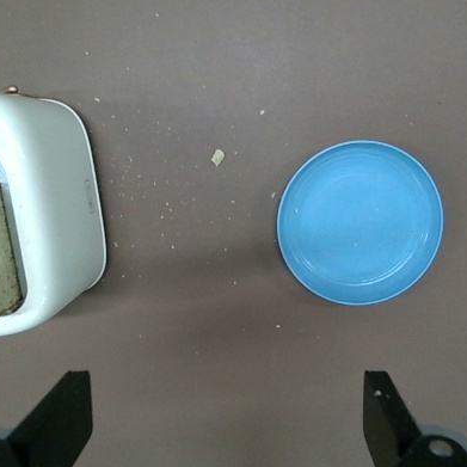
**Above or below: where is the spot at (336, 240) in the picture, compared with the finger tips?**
Above

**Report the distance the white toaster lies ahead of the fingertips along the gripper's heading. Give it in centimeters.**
About 27.0 centimetres

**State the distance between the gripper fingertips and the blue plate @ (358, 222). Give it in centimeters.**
About 42.8 centimetres

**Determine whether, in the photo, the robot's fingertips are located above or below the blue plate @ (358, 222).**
Below

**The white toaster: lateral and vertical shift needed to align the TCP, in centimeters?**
18.4 centimetres to the left / 4.3 centimetres up

